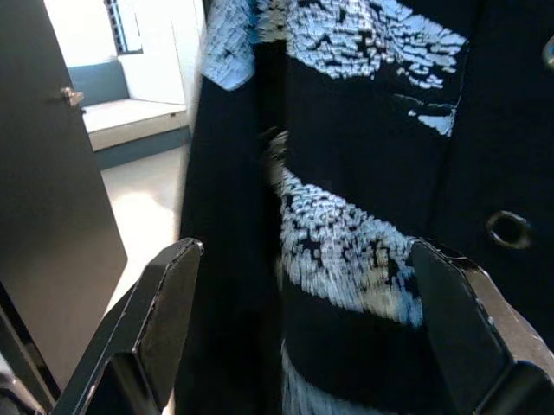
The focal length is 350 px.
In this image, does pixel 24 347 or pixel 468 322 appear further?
pixel 24 347

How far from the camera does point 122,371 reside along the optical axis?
0.067 meters

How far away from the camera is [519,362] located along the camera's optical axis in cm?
6.4

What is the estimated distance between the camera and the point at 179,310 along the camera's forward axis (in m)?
0.089

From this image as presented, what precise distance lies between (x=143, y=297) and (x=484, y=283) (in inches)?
3.06

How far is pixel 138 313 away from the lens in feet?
0.245

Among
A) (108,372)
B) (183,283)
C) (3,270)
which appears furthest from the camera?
(3,270)

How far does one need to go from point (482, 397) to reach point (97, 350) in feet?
0.261

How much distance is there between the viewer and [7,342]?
880mm

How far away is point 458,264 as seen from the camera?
8.6 centimetres

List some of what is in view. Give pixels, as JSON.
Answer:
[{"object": "cloth", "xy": [363, 216]}]

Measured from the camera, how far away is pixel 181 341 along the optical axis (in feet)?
0.299

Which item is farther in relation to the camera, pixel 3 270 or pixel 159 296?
pixel 3 270

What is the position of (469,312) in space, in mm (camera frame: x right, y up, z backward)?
(43, -25, -78)

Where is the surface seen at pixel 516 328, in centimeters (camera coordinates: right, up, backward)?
(4.8, -2.5, -6.9)

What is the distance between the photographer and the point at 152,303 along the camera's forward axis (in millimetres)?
76

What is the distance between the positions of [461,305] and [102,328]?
8.1 cm
